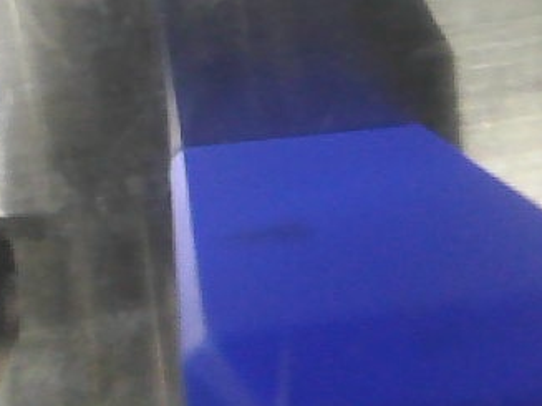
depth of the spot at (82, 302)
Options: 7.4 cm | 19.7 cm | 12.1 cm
12.1 cm
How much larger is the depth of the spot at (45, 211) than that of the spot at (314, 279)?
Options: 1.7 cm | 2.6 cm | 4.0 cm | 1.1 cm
4.0 cm
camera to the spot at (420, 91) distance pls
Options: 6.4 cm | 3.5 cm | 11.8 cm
11.8 cm
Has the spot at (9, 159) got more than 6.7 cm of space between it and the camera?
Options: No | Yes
Yes
